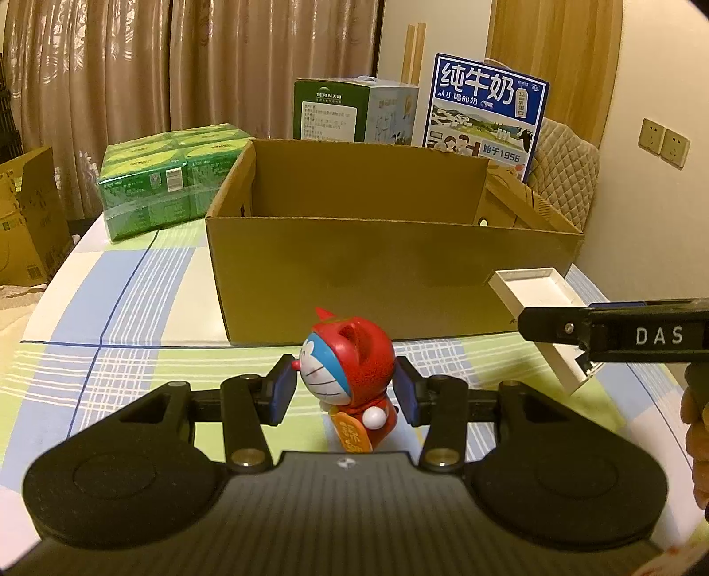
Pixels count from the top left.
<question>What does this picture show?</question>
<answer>It shows a black gripper holding a small red cartoon-like figure in front of an open cardboard box on a cloth-covered table.</answer>
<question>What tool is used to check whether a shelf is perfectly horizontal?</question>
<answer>A spirit level</answer>
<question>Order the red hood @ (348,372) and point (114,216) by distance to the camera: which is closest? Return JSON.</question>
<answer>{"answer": "red hood @ (348,372)"}</answer>
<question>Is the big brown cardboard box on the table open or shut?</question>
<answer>The big cardboard box is open at the top.</answer>
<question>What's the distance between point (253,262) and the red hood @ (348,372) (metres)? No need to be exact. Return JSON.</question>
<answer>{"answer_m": 0.14}</answer>
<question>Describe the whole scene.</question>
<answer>A black two-fingered gripper holds a small red, white and blue figure above a table with a checked cloth. A large brown cardboard box stands on the table, with green packs and other cartons around it. Behind are a shiny patterned curtain and a pale wall with two socket plates, and another black tool reaches in from the right with a small pale box at its tip.</answer>
